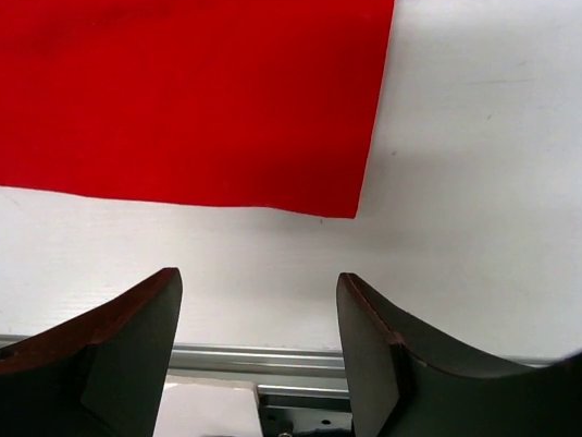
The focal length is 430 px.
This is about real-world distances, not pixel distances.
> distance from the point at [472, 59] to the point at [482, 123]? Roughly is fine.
3 centimetres
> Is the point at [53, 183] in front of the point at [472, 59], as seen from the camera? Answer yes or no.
no
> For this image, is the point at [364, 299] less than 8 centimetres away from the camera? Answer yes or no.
no
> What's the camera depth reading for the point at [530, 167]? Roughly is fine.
19 centimetres
